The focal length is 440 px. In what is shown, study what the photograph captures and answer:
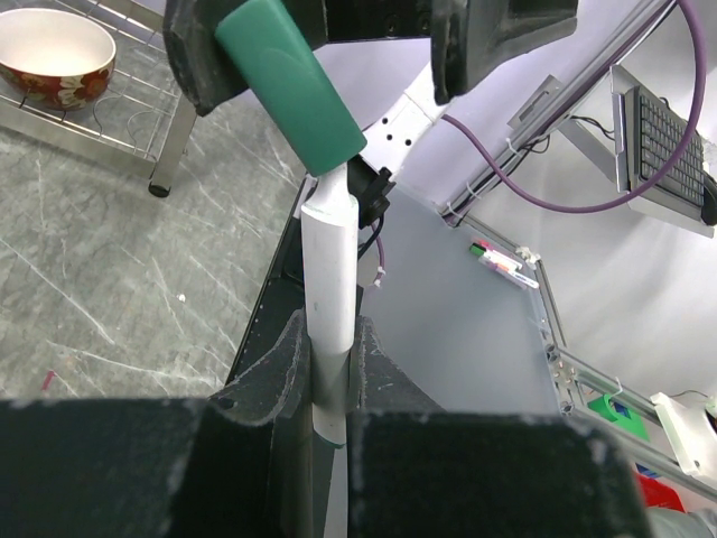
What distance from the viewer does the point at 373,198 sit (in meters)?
0.509

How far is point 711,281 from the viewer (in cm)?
106.7

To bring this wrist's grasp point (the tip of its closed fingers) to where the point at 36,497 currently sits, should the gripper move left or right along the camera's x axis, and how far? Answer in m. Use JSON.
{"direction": "left", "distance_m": 0.016}

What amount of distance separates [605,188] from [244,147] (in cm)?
74.3

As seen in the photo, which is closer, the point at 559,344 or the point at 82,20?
the point at 82,20

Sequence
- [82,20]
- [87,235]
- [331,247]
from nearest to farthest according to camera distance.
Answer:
[331,247] → [87,235] → [82,20]

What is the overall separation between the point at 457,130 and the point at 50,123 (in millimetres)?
615

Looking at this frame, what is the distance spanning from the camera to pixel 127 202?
1.566 feet

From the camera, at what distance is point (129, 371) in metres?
0.372

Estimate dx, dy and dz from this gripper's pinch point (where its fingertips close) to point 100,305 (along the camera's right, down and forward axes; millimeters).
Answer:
(-226, 13, 244)

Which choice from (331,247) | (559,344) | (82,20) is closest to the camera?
(331,247)

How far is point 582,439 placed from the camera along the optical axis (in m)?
0.033

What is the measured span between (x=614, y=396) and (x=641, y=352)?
1.934 feet

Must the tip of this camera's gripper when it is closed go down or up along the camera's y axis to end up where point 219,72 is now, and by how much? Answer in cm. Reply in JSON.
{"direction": "up", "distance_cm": 5.1}

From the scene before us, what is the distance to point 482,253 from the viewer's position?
33.48 inches

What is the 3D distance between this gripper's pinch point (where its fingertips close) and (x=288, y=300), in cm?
37.3

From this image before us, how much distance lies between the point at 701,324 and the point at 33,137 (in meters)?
1.483

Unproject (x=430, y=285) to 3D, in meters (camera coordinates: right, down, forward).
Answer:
(0.118, 0.021, 0.702)

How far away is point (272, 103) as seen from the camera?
0.076 metres

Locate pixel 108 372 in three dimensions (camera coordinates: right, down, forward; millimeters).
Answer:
(-207, 84, 362)

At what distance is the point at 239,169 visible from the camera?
2.028 ft

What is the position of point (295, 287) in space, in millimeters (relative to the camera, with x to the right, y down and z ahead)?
(-75, 19, 535)

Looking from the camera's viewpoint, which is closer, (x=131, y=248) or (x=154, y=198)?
(x=131, y=248)

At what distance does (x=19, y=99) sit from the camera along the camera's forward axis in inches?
17.90

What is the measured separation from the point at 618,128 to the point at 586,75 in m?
0.163

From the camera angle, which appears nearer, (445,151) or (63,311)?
(63,311)
